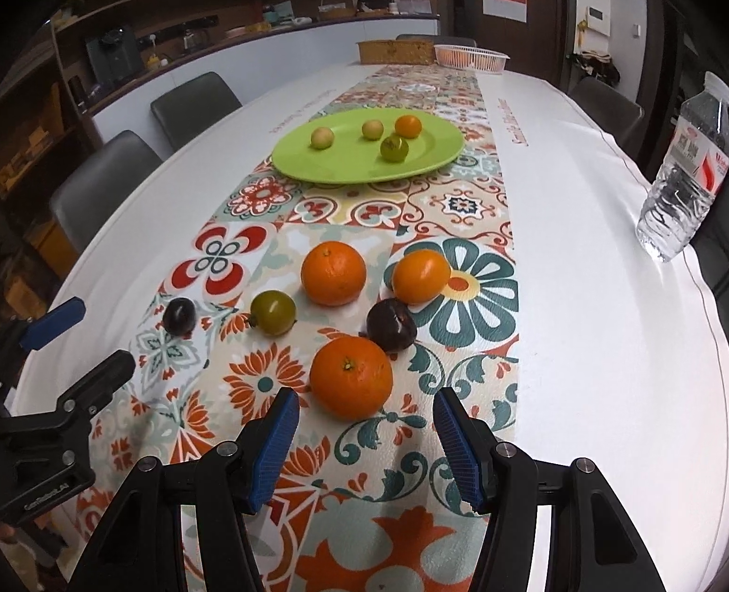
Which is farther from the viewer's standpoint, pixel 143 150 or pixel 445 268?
pixel 143 150

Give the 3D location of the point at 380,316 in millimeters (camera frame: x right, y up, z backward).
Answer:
(9, -11, -151)

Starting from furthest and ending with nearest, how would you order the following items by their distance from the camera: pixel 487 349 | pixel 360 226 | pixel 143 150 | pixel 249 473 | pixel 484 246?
pixel 143 150, pixel 360 226, pixel 484 246, pixel 487 349, pixel 249 473

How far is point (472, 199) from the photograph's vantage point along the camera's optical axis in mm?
236

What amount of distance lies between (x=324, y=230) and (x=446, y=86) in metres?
0.548

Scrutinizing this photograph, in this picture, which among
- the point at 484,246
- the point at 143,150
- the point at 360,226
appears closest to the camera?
the point at 484,246

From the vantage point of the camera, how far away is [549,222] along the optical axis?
0.704 ft

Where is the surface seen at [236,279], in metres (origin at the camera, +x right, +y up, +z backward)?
(-0.098, 0.014, -0.207)

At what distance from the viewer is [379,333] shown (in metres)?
0.149

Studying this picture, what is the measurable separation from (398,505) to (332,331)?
0.344 ft

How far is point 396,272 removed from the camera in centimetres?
16.6

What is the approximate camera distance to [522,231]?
0.684 feet

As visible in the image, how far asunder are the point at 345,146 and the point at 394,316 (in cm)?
25.1

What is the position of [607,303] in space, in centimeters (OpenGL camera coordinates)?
(18.2, -0.2, -16.1)

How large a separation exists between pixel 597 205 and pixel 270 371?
13.78 inches

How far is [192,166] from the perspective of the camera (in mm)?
381

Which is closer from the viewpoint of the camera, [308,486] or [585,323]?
[308,486]

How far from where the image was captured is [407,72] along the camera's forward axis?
636 millimetres

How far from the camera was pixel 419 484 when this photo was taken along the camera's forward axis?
116 millimetres

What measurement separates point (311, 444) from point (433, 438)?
62mm

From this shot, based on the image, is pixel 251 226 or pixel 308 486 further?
pixel 251 226

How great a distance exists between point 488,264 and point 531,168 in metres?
0.181

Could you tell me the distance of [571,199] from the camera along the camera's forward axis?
0.235m
